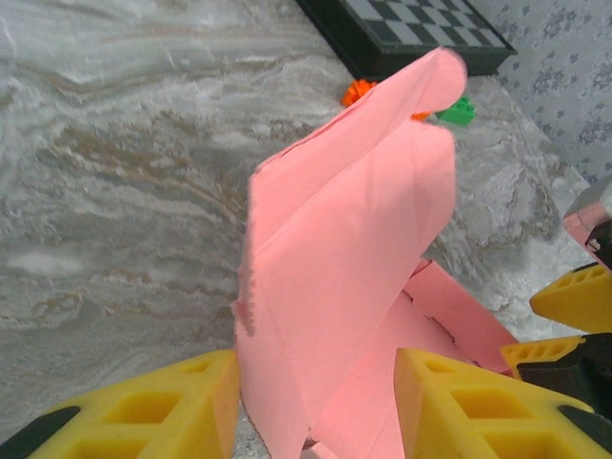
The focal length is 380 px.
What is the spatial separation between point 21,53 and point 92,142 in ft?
0.277

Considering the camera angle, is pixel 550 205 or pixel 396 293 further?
pixel 550 205

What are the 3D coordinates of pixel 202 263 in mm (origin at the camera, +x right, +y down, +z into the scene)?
(-68, 21, 237)

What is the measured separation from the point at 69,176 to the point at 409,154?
204 mm

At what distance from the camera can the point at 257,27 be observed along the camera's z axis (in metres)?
0.395

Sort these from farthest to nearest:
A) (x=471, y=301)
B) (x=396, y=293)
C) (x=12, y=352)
(x=471, y=301) → (x=396, y=293) → (x=12, y=352)

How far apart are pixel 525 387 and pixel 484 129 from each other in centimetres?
50.6

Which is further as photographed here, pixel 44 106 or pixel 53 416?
pixel 44 106

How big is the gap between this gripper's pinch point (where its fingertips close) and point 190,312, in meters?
0.145

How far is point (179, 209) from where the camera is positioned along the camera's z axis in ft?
0.815

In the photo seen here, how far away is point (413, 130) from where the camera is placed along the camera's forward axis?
0.210 m

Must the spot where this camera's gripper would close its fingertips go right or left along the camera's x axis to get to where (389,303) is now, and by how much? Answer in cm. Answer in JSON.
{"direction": "right", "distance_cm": 4.7}

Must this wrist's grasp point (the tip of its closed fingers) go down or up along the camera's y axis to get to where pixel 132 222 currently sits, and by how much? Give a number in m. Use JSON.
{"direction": "up", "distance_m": 0.040}

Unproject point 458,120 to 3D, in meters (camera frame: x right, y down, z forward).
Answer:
(0.187, -0.139, 0.473)

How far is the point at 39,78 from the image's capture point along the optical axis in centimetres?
25.1

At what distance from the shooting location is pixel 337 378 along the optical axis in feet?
0.632

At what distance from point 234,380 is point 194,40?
33.8 centimetres

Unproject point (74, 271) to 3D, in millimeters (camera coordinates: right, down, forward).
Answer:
(-129, 22, 202)

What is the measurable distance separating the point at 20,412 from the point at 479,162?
47.2 centimetres

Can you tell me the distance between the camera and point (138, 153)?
25.6 centimetres

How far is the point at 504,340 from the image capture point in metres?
0.264

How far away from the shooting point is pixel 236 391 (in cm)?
9.1

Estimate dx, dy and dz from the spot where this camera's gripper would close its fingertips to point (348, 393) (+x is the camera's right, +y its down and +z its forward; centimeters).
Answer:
(2.2, 6.6, 13.9)

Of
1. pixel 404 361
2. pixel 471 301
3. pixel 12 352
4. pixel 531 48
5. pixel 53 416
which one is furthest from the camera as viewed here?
pixel 531 48

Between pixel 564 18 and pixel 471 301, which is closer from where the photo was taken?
pixel 471 301

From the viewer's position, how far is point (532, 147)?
0.545 meters

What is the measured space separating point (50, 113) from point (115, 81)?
55 millimetres
